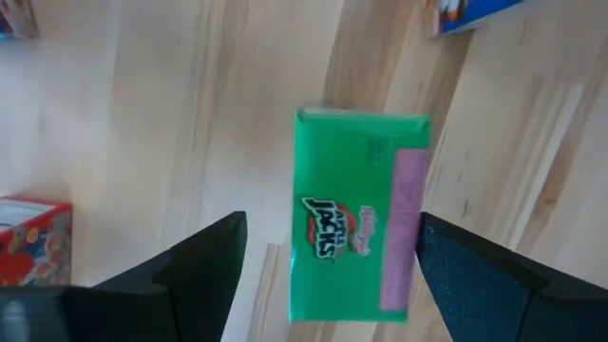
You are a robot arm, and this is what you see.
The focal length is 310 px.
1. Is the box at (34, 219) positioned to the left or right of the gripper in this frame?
left
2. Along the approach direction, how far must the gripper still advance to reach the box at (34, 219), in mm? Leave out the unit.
69
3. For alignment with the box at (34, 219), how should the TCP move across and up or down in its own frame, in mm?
177 to the left, then 35 down
